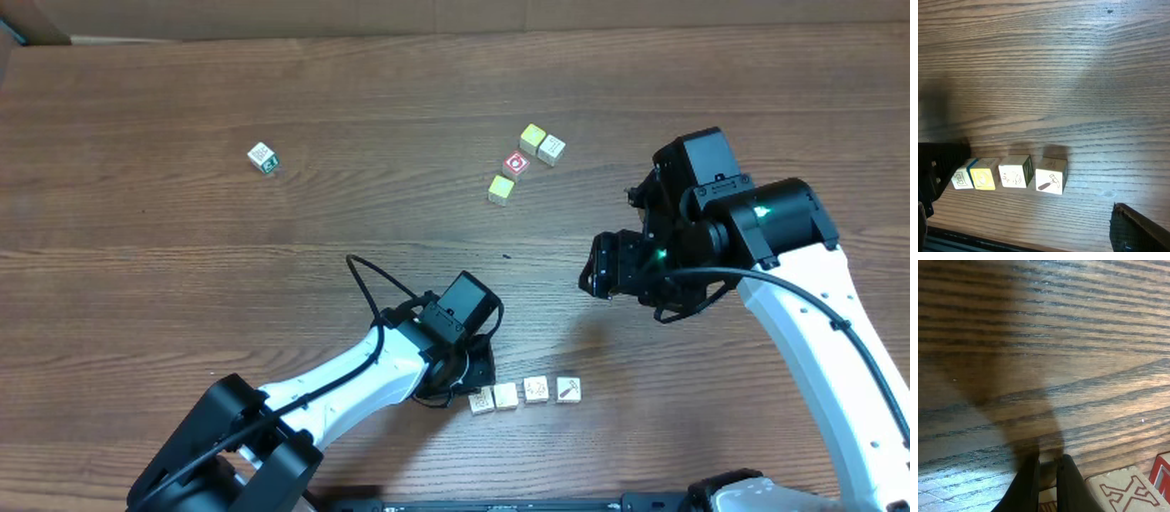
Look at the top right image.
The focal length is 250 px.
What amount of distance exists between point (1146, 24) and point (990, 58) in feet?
0.521

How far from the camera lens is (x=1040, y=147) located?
297 millimetres

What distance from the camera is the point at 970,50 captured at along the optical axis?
0.277 meters

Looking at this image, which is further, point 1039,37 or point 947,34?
point 947,34

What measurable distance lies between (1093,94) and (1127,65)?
4.1cm

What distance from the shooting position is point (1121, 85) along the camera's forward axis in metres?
0.250

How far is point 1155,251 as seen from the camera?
6.9 centimetres

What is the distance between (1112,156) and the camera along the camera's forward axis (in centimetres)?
27.8

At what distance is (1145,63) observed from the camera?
9.38 inches

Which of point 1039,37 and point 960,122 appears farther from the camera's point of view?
point 960,122

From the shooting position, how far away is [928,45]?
28.8cm

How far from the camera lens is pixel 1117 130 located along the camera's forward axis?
0.267 meters

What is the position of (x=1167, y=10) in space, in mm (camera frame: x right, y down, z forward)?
(104, -98, 220)

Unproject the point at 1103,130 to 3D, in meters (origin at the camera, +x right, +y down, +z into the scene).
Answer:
(0.062, 0.005, 0.270)

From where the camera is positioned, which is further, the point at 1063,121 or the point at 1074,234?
the point at 1074,234

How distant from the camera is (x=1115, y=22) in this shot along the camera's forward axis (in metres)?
0.232

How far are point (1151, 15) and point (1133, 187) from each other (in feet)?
0.575

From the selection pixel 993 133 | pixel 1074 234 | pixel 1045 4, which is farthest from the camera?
pixel 1074 234

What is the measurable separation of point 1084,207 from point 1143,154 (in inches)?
3.85

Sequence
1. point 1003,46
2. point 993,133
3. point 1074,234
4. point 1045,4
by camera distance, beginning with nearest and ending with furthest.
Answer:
1. point 1045,4
2. point 1003,46
3. point 993,133
4. point 1074,234

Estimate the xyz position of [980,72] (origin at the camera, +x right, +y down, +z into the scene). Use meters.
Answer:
(-0.075, -0.063, 0.283)

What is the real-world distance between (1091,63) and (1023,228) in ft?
0.802

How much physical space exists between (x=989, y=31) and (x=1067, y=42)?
0.284 ft
